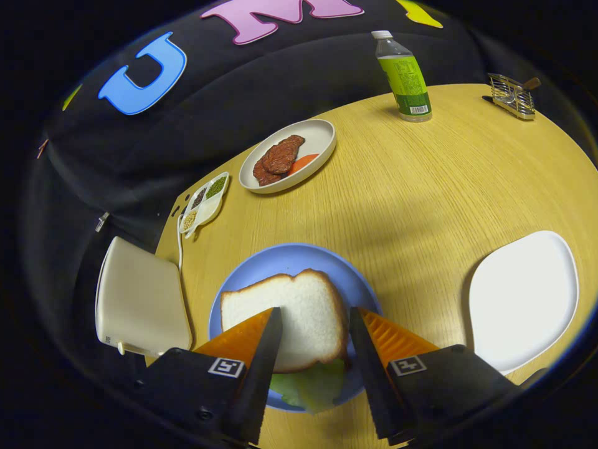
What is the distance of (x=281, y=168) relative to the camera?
316mm

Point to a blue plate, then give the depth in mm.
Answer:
[288, 259], 210 mm

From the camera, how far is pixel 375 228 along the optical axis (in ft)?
0.655

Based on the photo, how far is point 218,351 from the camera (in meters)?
0.081

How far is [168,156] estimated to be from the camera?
0.567 meters

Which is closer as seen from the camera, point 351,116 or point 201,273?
point 201,273

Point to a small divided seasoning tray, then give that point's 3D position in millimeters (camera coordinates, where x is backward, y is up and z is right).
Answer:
[204, 202], at (-440, 59, -221)

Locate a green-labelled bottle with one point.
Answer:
(406, 77)

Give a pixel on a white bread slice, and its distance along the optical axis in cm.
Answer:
(297,315), 15.0 cm

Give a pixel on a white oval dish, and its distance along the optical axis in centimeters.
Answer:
[323,140], 34.0 centimeters

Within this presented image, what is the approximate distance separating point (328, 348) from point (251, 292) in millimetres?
95

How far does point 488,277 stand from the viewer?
104 mm

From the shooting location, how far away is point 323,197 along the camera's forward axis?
0.870ft

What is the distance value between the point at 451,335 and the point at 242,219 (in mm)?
337

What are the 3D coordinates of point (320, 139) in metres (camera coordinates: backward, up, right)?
(-0.348, 0.181, 0.036)

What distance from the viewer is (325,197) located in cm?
26.3

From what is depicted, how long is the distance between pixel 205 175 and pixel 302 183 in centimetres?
50.6

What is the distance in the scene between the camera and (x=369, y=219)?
210 mm

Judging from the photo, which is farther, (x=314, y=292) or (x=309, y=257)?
(x=309, y=257)

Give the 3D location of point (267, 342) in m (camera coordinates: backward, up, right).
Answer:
(-0.099, -0.077, -0.020)

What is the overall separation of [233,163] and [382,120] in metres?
0.397

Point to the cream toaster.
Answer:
(138, 302)

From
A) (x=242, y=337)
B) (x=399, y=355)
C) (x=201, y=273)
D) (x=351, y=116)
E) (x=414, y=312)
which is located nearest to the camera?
(x=399, y=355)
